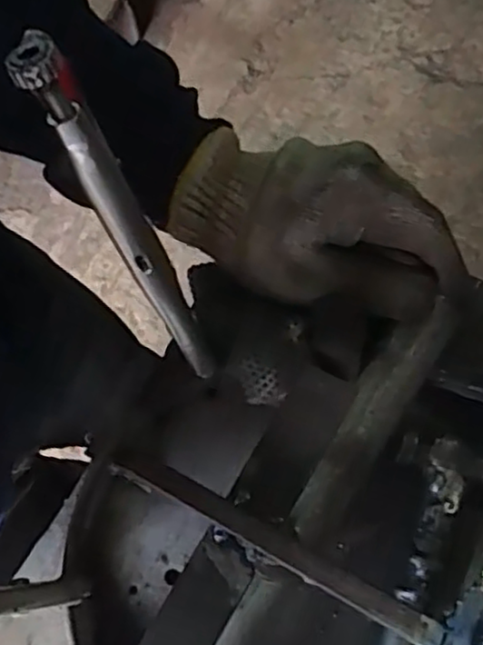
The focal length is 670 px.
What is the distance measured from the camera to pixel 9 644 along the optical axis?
333 mm

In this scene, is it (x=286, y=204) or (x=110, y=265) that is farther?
(x=110, y=265)

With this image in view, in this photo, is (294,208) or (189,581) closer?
(189,581)

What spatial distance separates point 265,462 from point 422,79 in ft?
4.446

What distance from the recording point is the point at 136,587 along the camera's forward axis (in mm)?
336

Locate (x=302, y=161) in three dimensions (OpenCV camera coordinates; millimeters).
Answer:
(29, -75, 319)

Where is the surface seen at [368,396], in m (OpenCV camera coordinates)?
(0.059, 0.035, 0.308)

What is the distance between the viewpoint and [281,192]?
31.3cm

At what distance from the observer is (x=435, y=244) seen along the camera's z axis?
1.018 ft

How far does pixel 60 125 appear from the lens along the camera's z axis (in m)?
0.222

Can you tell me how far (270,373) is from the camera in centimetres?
32.7

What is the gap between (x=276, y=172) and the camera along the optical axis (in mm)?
318

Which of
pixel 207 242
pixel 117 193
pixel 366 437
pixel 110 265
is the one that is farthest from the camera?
pixel 110 265

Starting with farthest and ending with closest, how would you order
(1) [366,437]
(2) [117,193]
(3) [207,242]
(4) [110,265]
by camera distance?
(4) [110,265] → (3) [207,242] → (1) [366,437] → (2) [117,193]

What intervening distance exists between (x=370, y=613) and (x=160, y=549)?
15.2 cm

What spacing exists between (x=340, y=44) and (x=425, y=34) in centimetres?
18.3

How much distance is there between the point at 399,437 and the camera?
13.15 inches

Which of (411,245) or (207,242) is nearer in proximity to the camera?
(411,245)

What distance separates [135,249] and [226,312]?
102mm

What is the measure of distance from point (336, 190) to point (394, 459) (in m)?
0.136

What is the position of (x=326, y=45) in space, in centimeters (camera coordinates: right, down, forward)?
(19.1, -60.8, 150.9)

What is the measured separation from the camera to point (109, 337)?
2.369 feet

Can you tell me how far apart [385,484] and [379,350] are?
0.068m
